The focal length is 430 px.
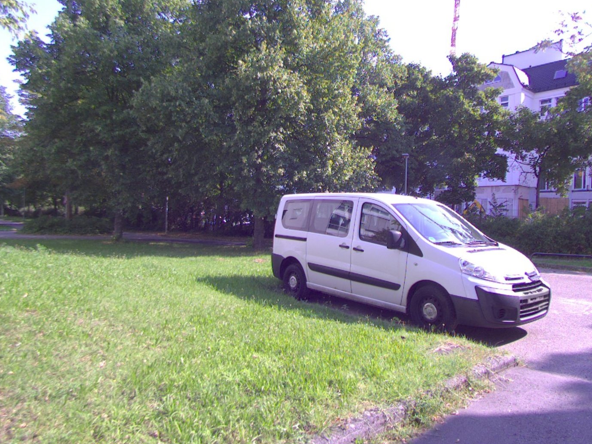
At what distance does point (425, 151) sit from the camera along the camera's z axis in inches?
890

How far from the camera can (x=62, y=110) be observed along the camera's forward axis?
17.7 meters

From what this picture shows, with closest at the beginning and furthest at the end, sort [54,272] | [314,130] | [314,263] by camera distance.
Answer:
[54,272]
[314,263]
[314,130]

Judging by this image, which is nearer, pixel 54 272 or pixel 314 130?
pixel 54 272

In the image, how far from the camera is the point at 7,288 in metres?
4.98

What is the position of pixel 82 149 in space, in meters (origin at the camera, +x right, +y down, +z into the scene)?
(-8.92, -2.91, 18.12)

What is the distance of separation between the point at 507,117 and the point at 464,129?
5.09 metres

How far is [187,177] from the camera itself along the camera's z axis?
16.2m

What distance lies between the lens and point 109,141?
60.3 ft

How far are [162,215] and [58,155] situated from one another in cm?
1534

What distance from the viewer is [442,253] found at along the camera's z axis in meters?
5.43

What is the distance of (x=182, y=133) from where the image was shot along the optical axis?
14316 mm

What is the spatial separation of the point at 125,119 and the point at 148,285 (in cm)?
1349

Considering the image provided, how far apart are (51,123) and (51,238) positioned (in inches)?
197

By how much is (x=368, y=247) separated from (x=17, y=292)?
14.8ft

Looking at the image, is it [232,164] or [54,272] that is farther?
[232,164]

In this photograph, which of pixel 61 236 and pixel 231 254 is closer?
pixel 231 254

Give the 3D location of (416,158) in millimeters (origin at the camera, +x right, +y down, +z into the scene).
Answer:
(6899, -3495, 24050)

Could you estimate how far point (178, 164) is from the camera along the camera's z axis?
647 inches

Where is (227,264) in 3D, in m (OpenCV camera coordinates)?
(-1.80, 1.08, 11.34)

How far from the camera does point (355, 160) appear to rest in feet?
48.1

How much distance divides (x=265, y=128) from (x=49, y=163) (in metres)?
11.0

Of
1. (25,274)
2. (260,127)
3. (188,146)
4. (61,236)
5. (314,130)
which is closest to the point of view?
(25,274)
